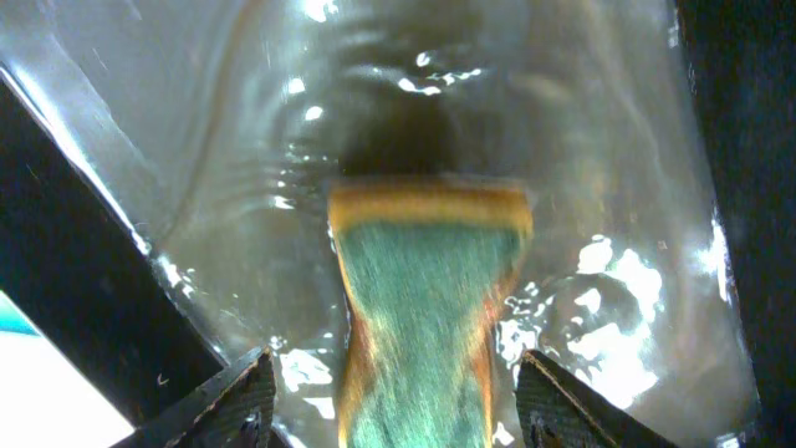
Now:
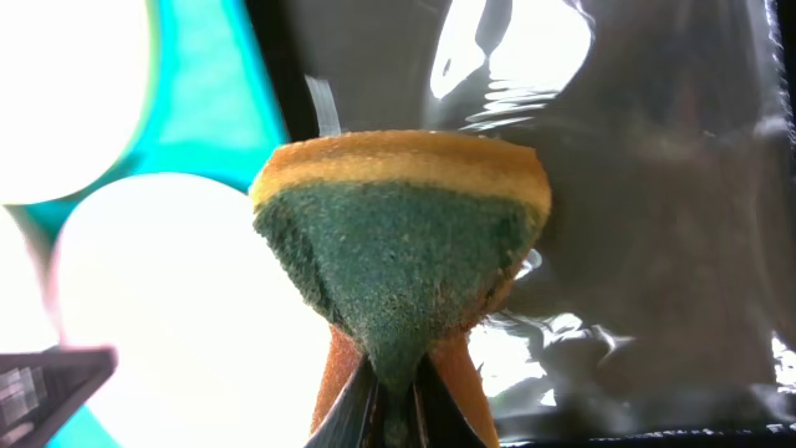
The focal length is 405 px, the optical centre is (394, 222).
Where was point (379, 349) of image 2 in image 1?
moved
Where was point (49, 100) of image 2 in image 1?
out of view
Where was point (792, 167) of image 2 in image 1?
[705, 196]
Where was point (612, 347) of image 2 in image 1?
hidden
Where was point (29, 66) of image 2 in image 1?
out of view
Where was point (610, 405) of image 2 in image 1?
out of view
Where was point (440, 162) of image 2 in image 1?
moved
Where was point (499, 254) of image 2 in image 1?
moved
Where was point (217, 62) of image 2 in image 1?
out of view
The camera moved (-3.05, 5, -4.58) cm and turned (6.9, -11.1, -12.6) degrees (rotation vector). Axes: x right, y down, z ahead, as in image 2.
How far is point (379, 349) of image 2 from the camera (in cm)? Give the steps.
Same point in image 1: it moved, so can't triangulate
Depth by eye ≈ 8.3 cm
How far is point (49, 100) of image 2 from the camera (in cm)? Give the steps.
Same point in image 1: out of view, so can't triangulate
Depth by eye ≈ 23.0 cm
